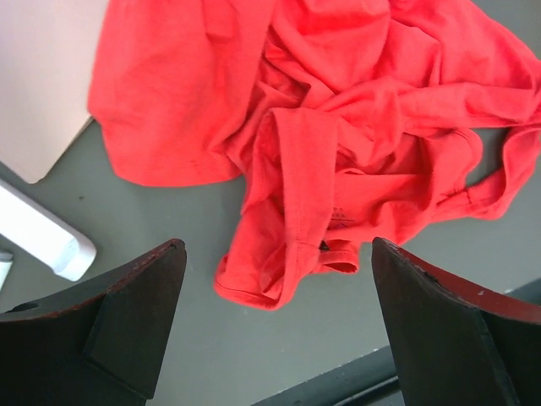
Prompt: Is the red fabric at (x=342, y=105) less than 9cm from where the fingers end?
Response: no

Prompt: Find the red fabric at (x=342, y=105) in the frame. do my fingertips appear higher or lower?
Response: lower

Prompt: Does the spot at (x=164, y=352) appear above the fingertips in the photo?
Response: no

